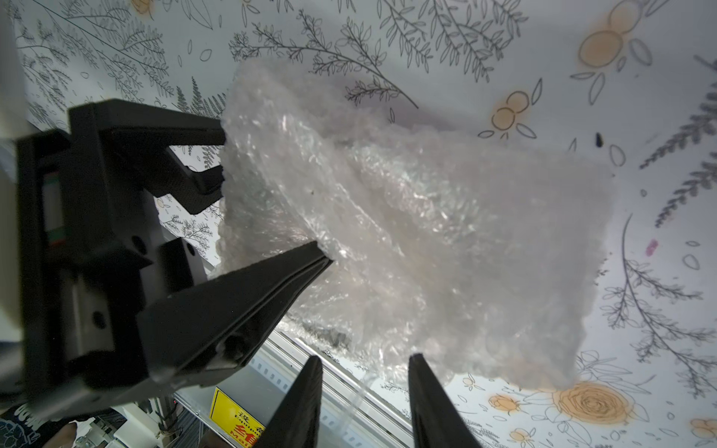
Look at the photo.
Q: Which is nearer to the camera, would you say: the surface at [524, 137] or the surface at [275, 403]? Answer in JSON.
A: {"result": "surface at [275, 403]"}
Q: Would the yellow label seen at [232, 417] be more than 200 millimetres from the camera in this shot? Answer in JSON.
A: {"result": true}
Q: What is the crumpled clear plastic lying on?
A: It is lying on a white surface patterned with plants and flowers.
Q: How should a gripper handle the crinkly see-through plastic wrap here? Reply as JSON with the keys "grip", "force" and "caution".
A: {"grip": "pinch a folded or bunched part between the fingers", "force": "gentle", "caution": "lift slowly so the thin plastic does not tear or snag"}
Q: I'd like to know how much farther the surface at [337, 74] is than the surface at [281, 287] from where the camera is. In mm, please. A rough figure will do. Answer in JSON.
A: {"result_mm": 43}
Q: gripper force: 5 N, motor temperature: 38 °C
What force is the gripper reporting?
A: The gripper is reporting a force of 5 N.
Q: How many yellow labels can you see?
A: There is one yellow label.
